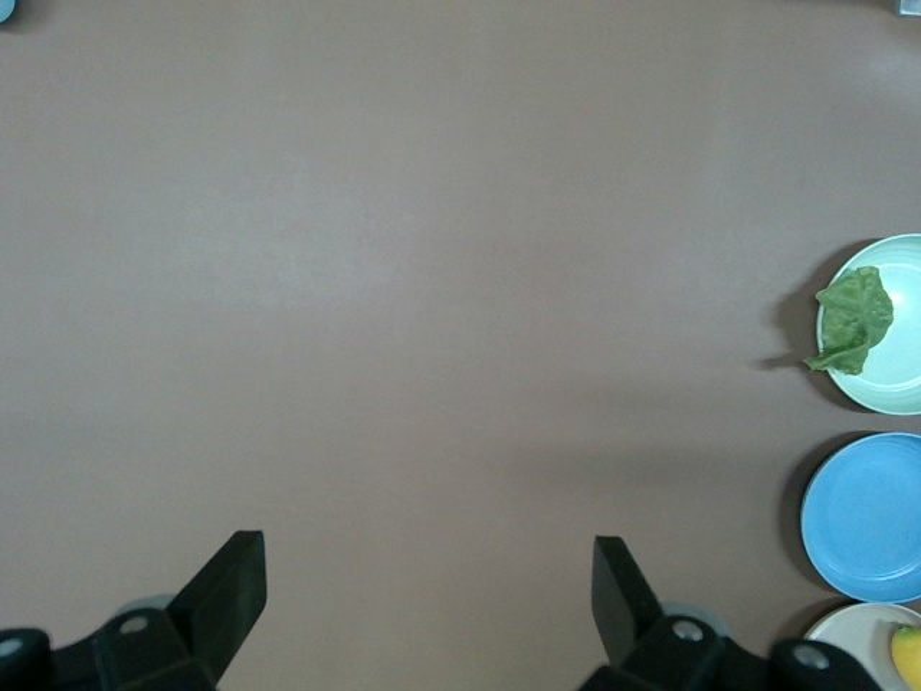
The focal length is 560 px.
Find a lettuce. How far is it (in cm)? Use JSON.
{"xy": [855, 301], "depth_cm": 59.4}
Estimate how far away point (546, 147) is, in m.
0.614
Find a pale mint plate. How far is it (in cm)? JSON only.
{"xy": [887, 387], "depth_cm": 62.6}
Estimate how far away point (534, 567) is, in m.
0.649
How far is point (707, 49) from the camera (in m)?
0.607
